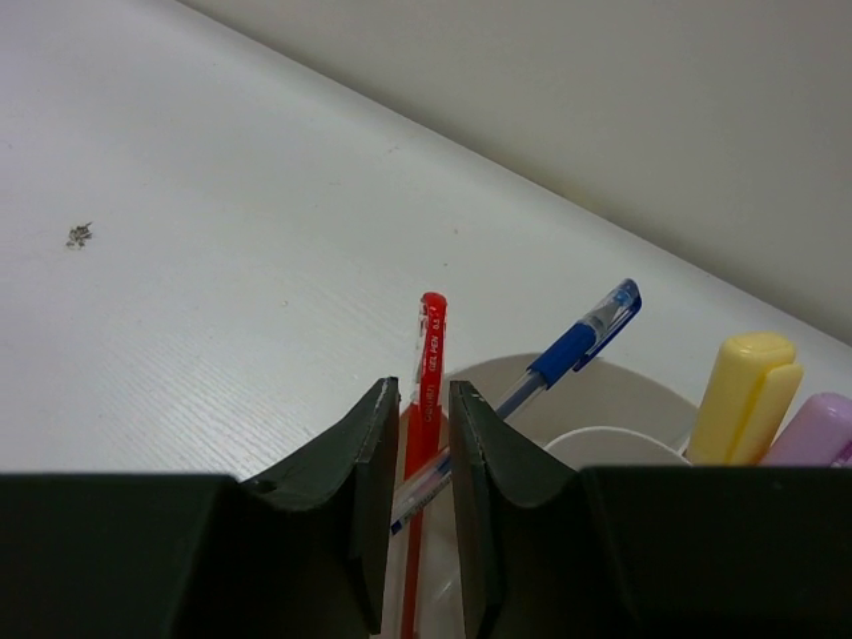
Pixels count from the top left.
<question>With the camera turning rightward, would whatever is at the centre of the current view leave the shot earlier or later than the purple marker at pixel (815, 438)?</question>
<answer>earlier</answer>
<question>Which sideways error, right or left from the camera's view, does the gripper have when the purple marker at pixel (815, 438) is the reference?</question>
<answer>left</answer>
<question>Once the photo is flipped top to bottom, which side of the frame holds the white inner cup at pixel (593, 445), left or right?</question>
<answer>right</answer>
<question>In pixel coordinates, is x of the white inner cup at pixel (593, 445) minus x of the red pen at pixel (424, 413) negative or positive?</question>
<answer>positive</answer>
